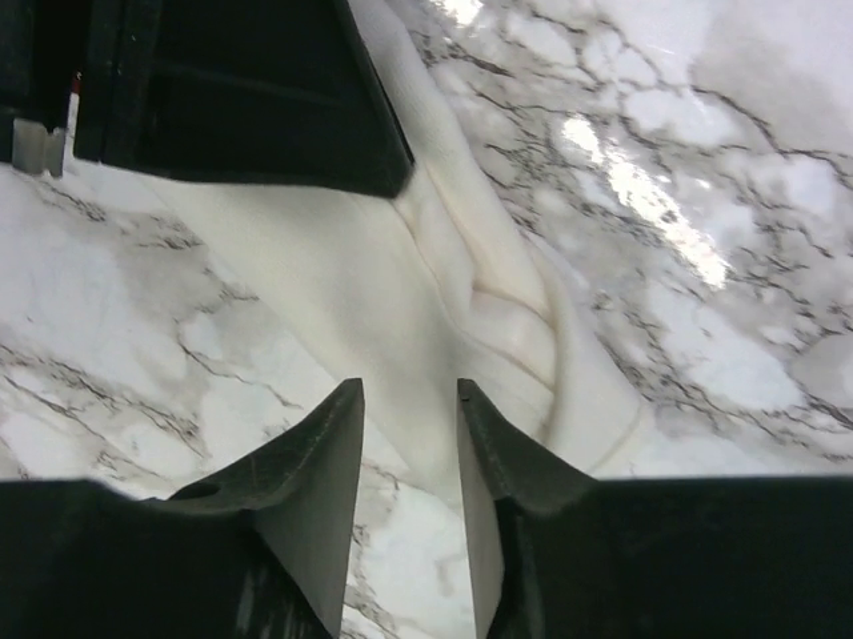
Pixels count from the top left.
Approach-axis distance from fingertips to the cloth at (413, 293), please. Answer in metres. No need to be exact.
0.04 m.
